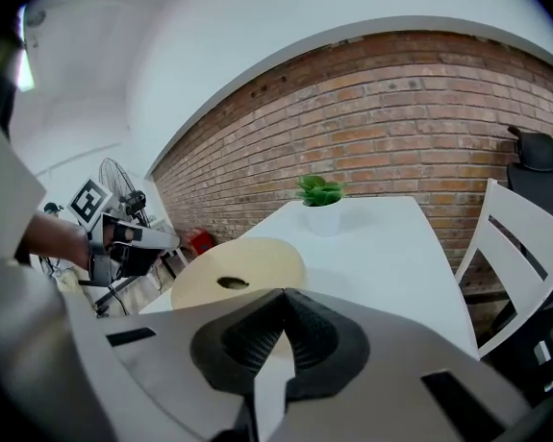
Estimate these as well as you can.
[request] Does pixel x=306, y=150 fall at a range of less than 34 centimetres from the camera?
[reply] no
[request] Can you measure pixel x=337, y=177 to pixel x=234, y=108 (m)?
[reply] 0.725 metres
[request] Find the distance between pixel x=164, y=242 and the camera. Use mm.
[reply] 200 millimetres
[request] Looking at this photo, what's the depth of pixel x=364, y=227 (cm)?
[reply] 38.3 centimetres
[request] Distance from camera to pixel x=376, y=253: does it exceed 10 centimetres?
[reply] yes
